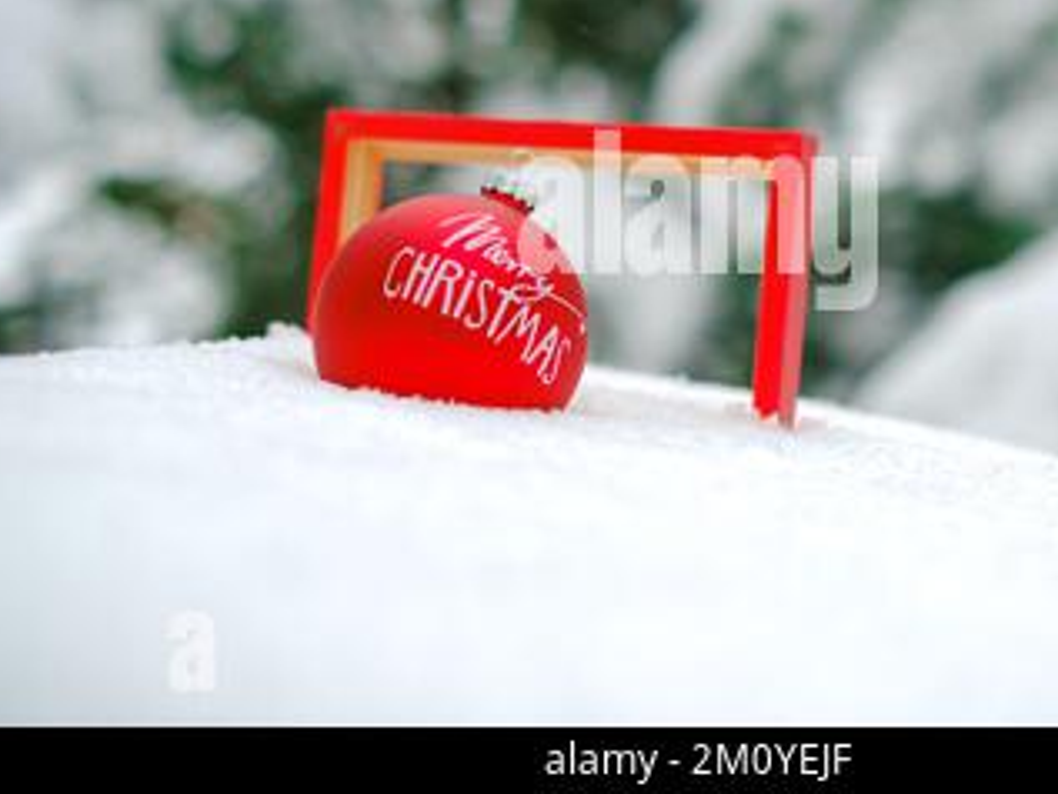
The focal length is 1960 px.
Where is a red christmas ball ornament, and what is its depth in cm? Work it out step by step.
Position in the image: (455, 305)
Edge pixels: (318, 295), (585, 315)
Span in the image = sqrt((585 - 318)^2 + (315 - 295)^2) = 268 px
Actual span ≈ 7.7 cm
Depth = focal length * actual span / span in the image = 1960 * 7.7 / 268 = 56.3 cm
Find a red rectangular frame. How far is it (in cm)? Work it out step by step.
Position in the image: (582, 148)
Edge pixels: (328, 135), (809, 248)
Span in the image = sqrt((809 - 328)^2 + (248 - 135)^2) = 494 px
Actual span ≈ 16.1 cm
Depth = focal length * actual span / span in the image = 1960 * 16.1 / 494 = 63.9 cm
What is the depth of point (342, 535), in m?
0.42
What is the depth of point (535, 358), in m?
0.57
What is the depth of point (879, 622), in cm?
42.1
